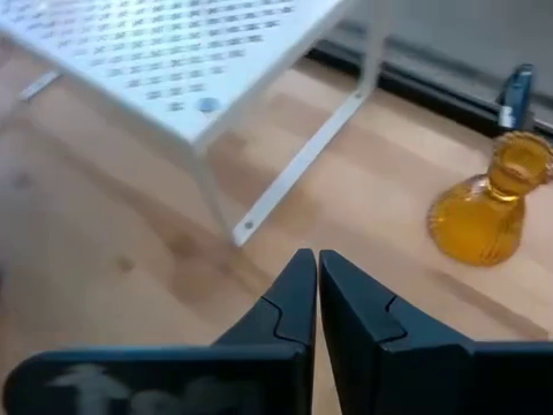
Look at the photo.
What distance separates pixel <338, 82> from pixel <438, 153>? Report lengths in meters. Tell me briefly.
Estimated: 0.127 m.
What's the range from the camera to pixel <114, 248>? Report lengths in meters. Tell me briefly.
Depth: 0.315 m.
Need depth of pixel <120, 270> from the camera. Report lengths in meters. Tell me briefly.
Approximately 0.305 m.
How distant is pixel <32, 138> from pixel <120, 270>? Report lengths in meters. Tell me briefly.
Looks like 0.188 m.
